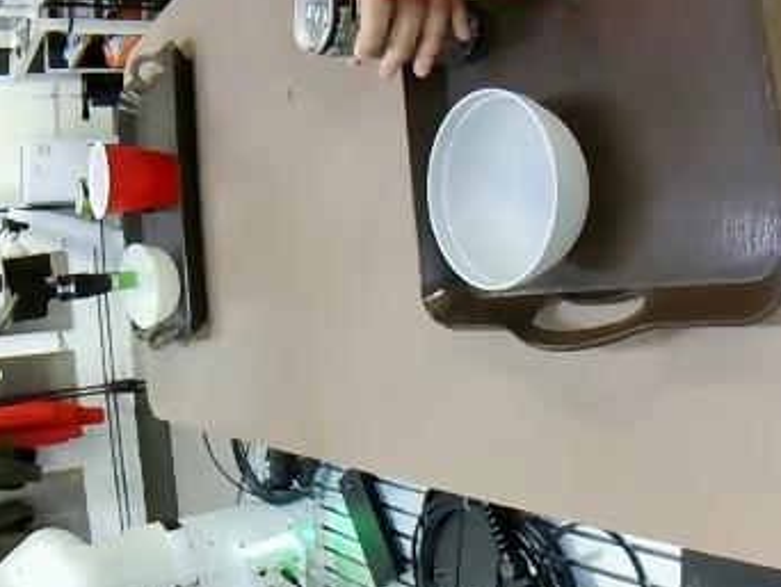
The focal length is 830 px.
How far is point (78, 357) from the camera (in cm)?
454.2
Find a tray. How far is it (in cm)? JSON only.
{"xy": [649, 58], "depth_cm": 39.7}
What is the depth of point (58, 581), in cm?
102.1
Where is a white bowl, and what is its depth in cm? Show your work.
Pixel: (508, 165)
Edge pixels: (508, 92), (508, 288)
Size in pixels = 288 - 92 = 196 px
Physical size ≈ 11.2 cm
Depth = focal length × physical size / size in pixels = 830 × 11.2 / 196 = 47.4 cm
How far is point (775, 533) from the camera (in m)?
0.376
